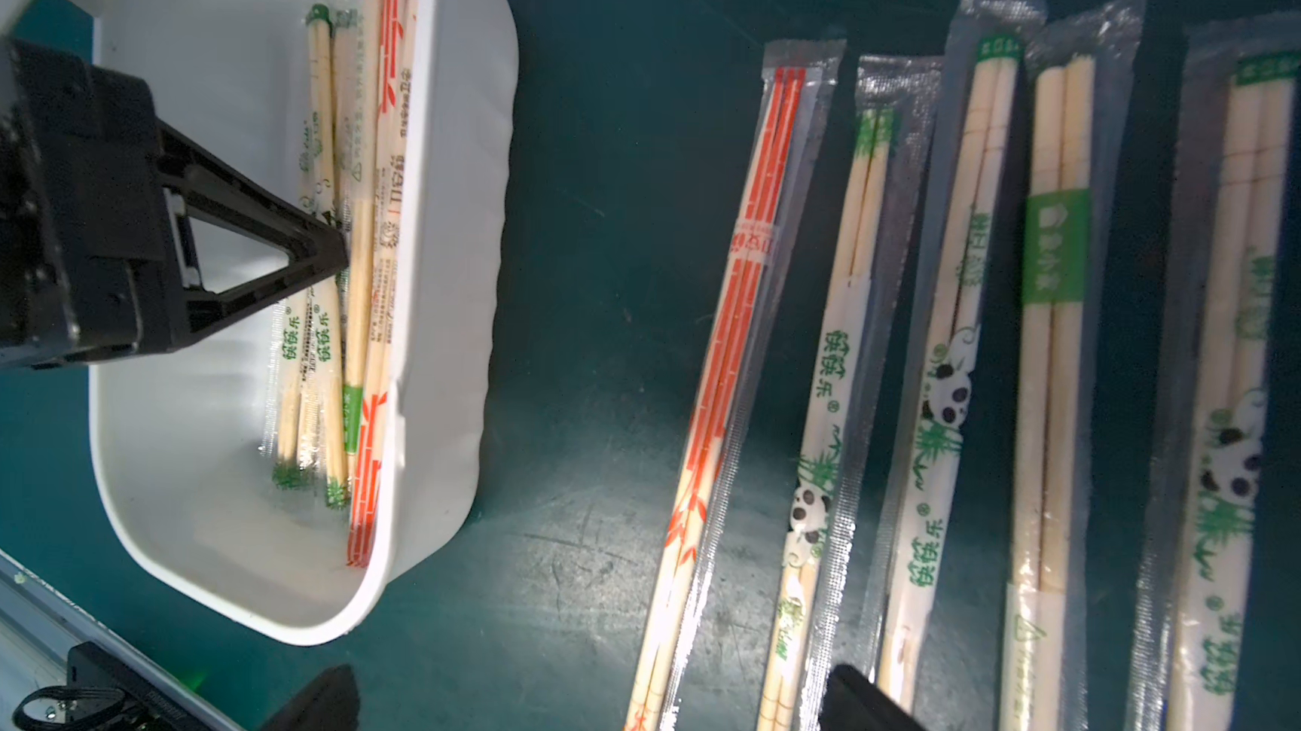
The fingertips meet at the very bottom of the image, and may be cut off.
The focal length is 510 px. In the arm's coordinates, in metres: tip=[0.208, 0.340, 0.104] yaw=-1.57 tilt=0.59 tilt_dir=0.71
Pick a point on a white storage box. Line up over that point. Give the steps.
White storage box: at (199, 515)
Where the gripper would land: (683, 570)
Error right in the picture ≈ -0.201 m
Error up in the picture ≈ 0.009 m
Picture right, in the arm's axes = (cos(yaw), sin(yaw)) = (cos(-1.57), sin(-1.57)) = (0.001, -1.000)
Picture up, in the arm's axes = (-sin(yaw), cos(yaw)) = (1.000, 0.001)
Move = error right × picture right + error up × picture up = -0.201 × (0.001, -1.000) + 0.009 × (1.000, 0.001) = (0.009, 0.201) m
Target = tip + move = (0.208, 0.340) + (0.009, 0.201) = (0.217, 0.541) m
Length of the move = √(0.009² + 0.201²) = 0.201 m
Lined up before the move (within 0.02 m)? 0.201 ≥ 0.02, so no
